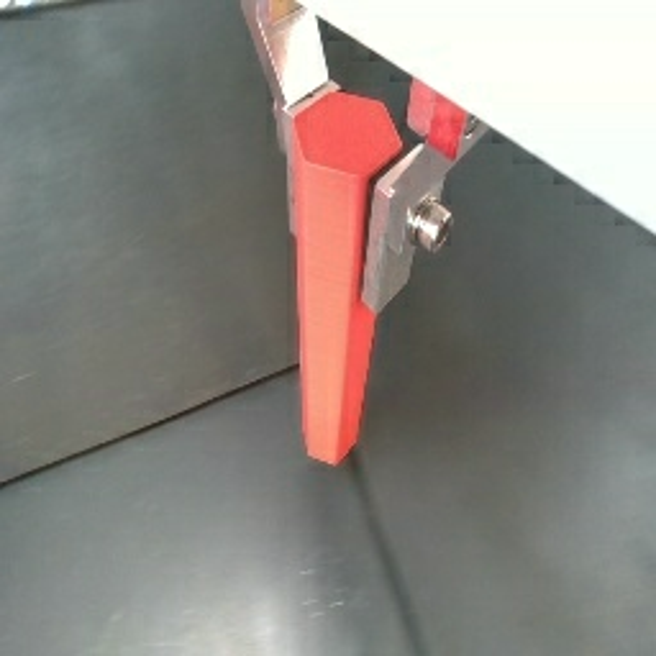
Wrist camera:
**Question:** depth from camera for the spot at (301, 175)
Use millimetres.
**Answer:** 123 millimetres

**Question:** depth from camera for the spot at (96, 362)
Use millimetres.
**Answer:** 277 millimetres

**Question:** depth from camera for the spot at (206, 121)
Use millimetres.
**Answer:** 270 millimetres

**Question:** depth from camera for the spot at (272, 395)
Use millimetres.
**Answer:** 316 millimetres

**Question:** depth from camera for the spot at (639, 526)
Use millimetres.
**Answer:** 186 millimetres

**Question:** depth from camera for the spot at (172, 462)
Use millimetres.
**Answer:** 291 millimetres

